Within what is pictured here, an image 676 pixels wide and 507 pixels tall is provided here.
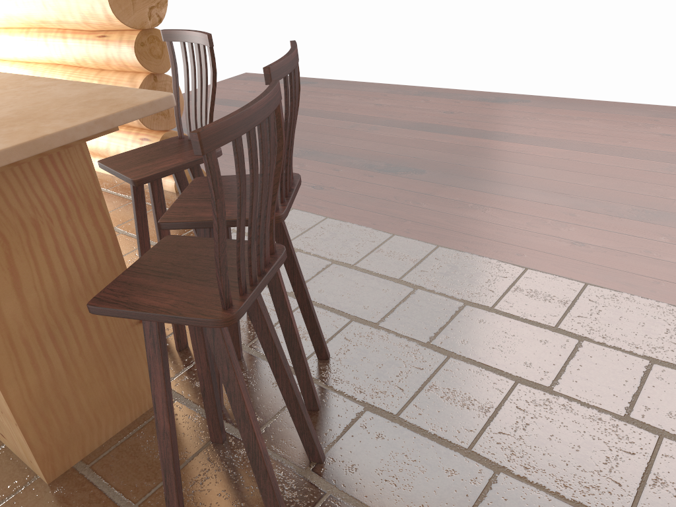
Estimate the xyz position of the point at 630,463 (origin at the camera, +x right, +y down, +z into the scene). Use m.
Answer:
(0.96, 0.69, 1.93)

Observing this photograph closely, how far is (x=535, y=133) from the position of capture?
15.7ft

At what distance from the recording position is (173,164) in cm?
240

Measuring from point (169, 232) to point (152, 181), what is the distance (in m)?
0.28

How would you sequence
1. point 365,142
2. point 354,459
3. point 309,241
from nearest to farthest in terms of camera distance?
point 354,459
point 309,241
point 365,142

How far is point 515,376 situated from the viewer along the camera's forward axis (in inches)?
92.2

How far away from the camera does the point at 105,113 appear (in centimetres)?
161

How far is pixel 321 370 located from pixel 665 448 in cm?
130

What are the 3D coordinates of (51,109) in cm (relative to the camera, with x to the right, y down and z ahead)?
(-84, -42, 171)

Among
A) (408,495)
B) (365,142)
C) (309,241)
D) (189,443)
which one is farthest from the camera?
(365,142)

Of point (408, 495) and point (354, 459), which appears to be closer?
point (408, 495)

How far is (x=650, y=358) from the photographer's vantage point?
2.36 meters

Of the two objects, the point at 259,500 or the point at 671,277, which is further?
the point at 671,277

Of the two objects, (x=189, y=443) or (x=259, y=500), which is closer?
(x=259, y=500)

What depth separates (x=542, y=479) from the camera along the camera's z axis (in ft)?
6.27

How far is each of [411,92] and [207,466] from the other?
5.01 metres

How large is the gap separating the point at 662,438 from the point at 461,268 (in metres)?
1.30

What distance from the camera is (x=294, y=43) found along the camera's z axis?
1.90 metres

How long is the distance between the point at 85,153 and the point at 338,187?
8.02 ft

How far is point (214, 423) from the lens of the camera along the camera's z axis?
213 centimetres

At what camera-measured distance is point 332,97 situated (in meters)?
6.44

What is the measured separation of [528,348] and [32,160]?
6.49 ft

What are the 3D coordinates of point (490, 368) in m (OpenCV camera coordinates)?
(0.63, 0.47, 2.40)
